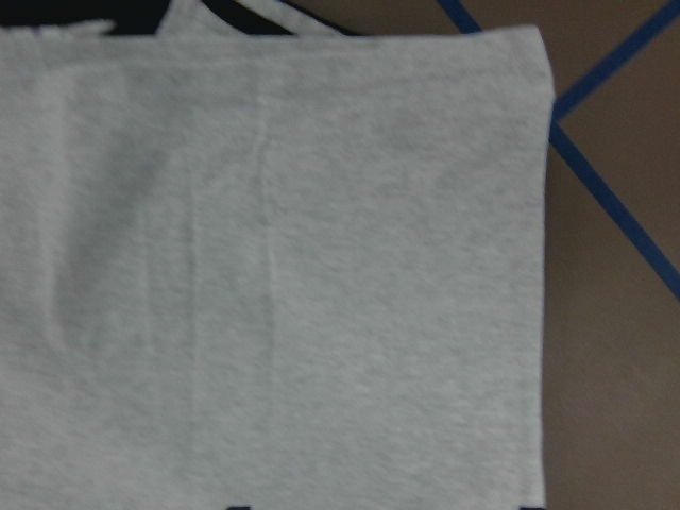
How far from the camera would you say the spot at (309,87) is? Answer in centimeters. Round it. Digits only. 28
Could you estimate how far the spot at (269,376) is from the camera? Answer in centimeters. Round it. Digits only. 28
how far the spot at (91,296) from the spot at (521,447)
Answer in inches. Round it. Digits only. 10
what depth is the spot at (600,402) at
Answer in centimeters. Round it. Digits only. 29
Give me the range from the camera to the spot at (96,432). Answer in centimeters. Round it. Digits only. 28
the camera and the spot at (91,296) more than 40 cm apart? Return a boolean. False
